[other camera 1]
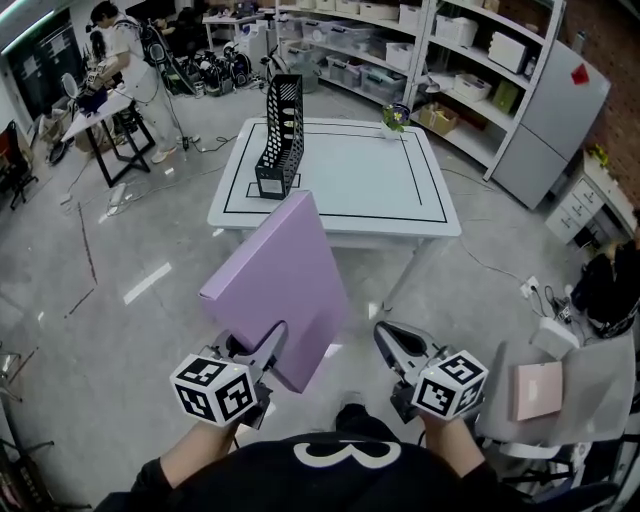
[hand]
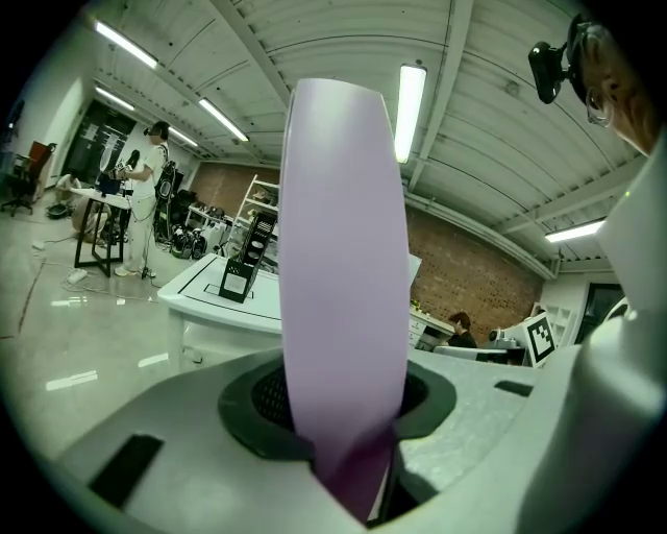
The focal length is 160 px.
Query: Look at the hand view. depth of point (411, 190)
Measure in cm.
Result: 269
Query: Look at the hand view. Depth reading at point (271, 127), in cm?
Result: 251
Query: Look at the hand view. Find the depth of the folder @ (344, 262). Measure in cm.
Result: 6
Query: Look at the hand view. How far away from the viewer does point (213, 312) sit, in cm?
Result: 37
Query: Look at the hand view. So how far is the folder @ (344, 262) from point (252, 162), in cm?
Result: 561
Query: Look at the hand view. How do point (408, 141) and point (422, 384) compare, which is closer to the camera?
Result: point (422, 384)
